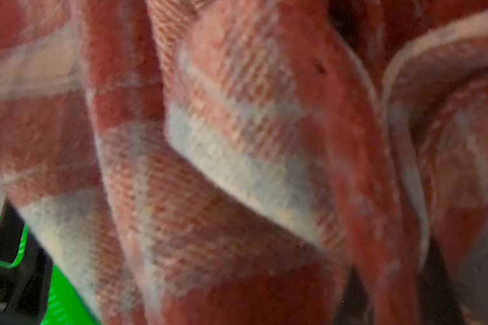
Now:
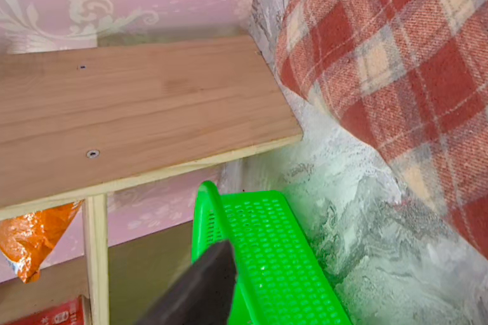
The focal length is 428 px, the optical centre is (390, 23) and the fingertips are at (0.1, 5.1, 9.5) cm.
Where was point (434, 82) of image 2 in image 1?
[113, 95]
